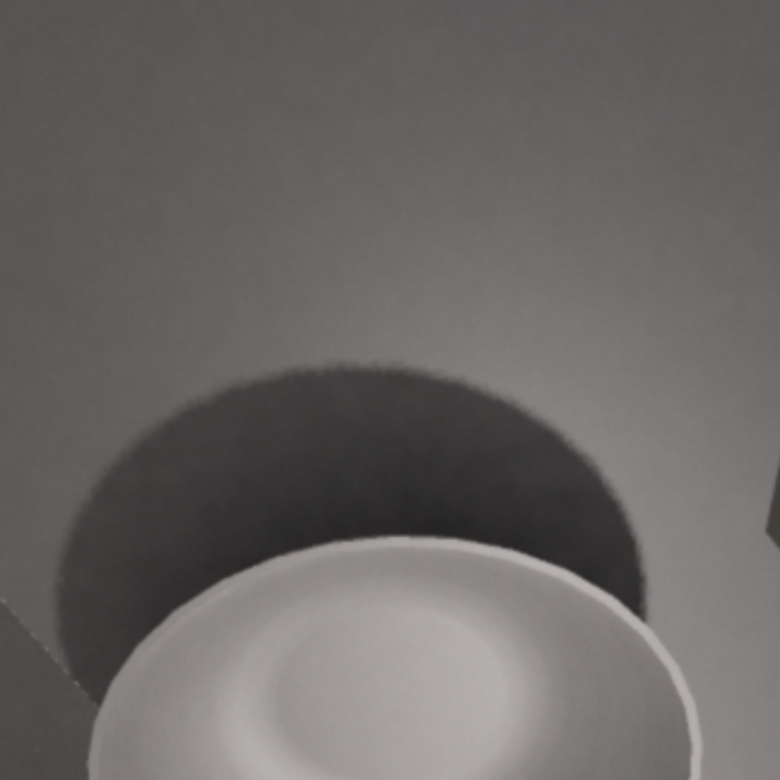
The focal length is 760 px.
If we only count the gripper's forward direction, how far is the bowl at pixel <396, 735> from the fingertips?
12.8 centimetres.
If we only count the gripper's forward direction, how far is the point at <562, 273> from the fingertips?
13.4 centimetres.
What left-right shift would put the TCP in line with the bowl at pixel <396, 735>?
1.0 centimetres right.
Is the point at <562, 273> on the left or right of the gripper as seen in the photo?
Right.
